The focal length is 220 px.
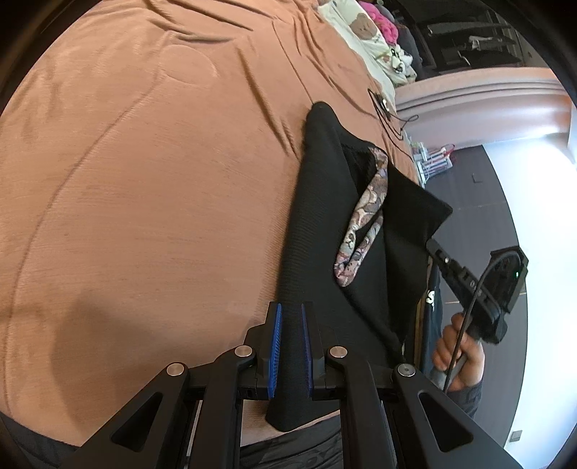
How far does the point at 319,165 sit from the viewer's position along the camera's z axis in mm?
209

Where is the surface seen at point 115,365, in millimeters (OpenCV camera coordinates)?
(-86, 57, 74)

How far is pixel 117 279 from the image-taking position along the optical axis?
84 mm

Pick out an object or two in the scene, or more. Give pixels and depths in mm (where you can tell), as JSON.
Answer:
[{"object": "floor", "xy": [479, 201]}, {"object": "brown bedsheet", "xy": [144, 180], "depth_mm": 99}, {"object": "black knit garment", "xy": [317, 201], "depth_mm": 199}]

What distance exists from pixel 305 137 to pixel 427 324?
0.514 metres

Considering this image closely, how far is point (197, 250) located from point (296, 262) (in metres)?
0.078

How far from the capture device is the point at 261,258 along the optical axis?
0.529 feet

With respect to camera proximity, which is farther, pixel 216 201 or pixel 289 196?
pixel 289 196

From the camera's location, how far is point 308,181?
19.9 centimetres

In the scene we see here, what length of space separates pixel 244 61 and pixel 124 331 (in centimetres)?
26.1

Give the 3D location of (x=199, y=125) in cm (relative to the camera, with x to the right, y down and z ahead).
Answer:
(-6.4, -8.9, 13.0)

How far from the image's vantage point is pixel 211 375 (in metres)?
0.068

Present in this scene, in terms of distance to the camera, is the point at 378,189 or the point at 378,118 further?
the point at 378,118

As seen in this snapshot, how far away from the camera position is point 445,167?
152.7cm

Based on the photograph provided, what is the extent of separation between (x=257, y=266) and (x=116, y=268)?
0.095 metres

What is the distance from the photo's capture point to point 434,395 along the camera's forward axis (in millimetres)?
52

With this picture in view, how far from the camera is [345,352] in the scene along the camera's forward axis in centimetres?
8.3

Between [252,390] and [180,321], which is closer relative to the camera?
[252,390]
